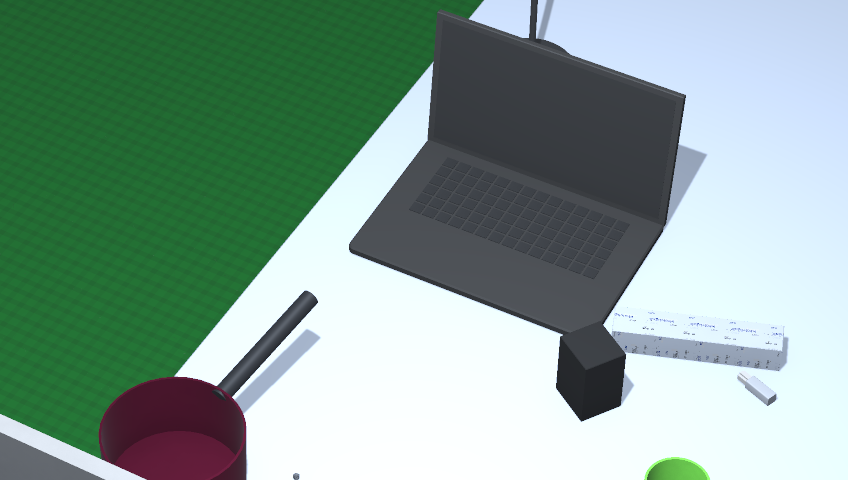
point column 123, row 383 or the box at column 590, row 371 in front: box at column 590, row 371
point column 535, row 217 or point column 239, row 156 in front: point column 535, row 217
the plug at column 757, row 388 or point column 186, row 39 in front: plug at column 757, row 388
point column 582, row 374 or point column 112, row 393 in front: point column 582, row 374
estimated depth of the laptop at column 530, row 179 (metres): 3.52
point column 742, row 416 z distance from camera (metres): 3.25
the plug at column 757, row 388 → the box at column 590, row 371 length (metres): 0.23
